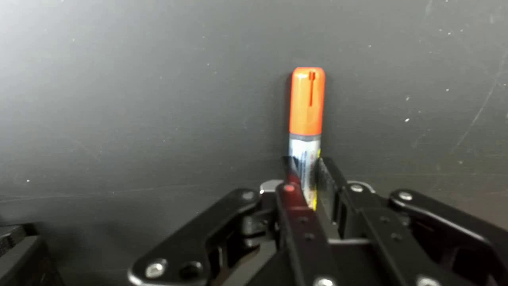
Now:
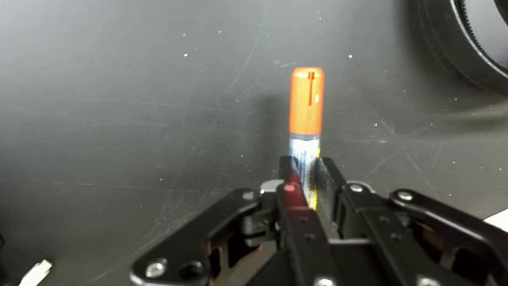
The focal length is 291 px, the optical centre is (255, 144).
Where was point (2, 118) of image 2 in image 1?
hidden
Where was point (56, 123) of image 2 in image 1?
hidden
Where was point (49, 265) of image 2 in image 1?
out of view
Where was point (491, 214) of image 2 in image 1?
out of view
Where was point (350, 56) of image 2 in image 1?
out of view
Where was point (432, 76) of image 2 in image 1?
out of view
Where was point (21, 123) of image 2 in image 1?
hidden
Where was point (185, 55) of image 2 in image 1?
[407, 119]
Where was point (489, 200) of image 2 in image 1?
out of view
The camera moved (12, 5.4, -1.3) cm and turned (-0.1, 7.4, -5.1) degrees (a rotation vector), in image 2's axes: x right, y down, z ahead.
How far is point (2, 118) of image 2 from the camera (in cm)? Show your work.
Match in image 1: hidden, so can't triangulate
Depth by eye: about 20.0 cm
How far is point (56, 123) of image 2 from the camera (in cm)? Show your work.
Match in image 1: hidden, so can't triangulate
Depth by eye: about 20.6 cm
